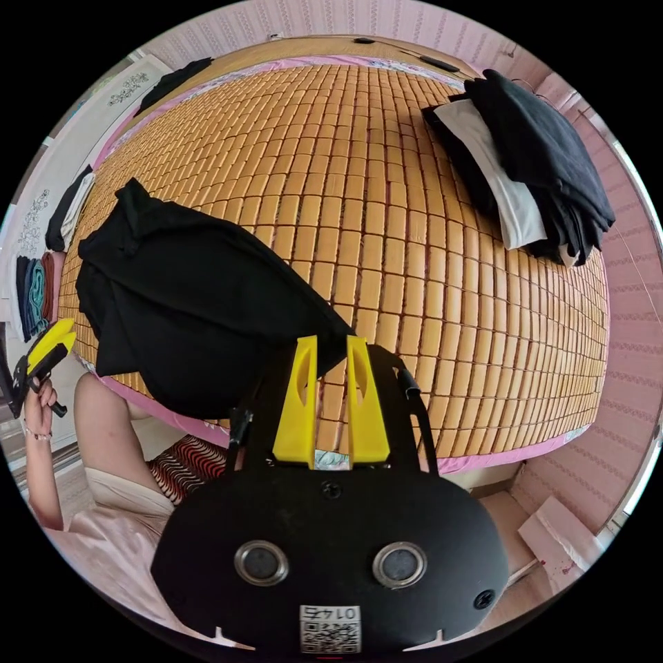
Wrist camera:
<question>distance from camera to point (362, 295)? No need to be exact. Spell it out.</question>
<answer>Seven inches</answer>
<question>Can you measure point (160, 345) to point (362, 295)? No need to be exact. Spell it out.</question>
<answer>Nine inches</answer>
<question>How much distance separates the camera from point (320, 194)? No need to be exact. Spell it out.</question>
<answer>Seven inches</answer>
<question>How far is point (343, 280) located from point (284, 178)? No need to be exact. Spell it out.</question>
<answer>Six inches</answer>
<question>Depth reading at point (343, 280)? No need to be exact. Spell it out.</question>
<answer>Seven inches</answer>
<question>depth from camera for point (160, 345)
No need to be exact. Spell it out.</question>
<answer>Seven inches</answer>
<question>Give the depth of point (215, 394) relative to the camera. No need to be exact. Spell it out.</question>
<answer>Seven inches</answer>
